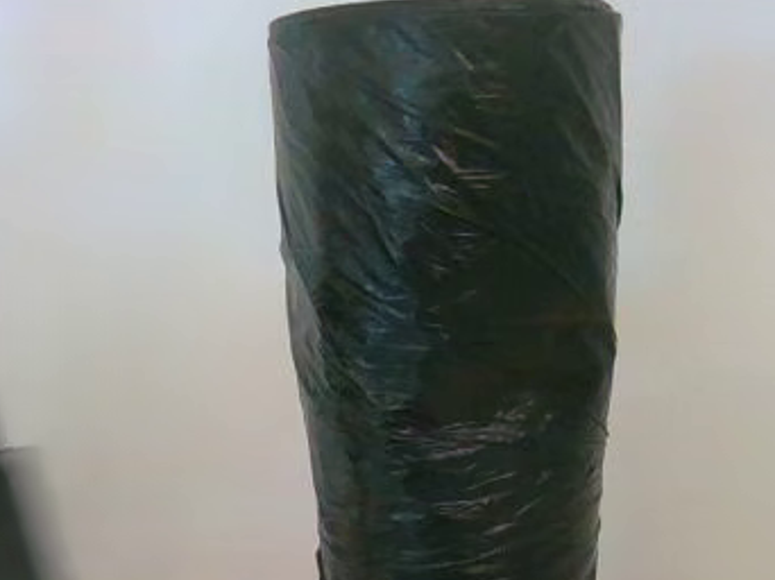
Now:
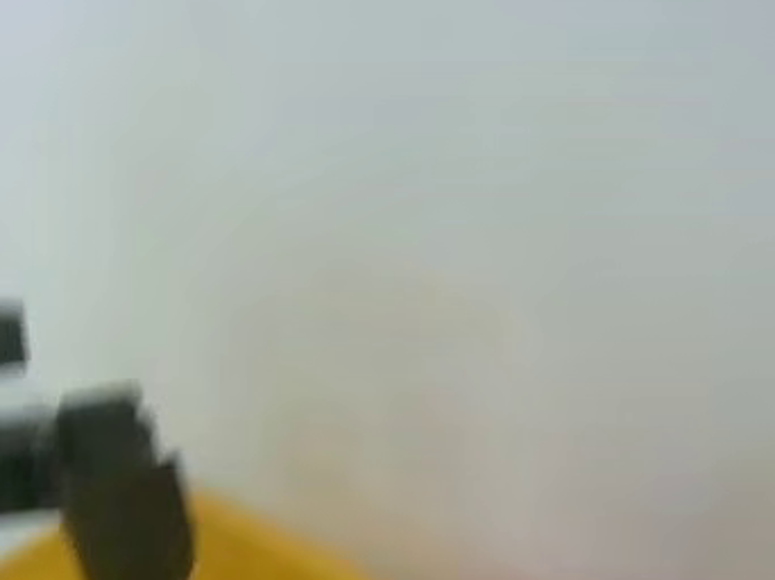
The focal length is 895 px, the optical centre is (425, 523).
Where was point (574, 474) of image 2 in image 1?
out of view
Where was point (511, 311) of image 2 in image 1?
[177, 541]
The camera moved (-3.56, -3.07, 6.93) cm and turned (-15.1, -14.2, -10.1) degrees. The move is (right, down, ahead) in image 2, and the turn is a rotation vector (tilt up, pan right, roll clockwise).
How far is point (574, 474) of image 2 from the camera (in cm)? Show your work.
Same point in image 1: out of view, so can't triangulate
Depth ≈ 37.7 cm
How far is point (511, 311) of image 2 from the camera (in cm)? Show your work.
Same point in image 1: (177, 541)
Lens distortion: small
With the camera's turn undone = (177, 541) rotated by (15.1, 14.2, 10.1) degrees = (422, 280)
Parallax in x = 422 − 511 = -89 px
Pixels from centre = 422 − 425 = -3 px
Depth = (focal length × move right − pixels from centre × move ahead) / parallax = (895 × (-3.56) − (-3) × 6.93) / (-89) = (-3186.2 − (-20.79)) / (-89) = -3165.41 / (-89) = 35.6 cm
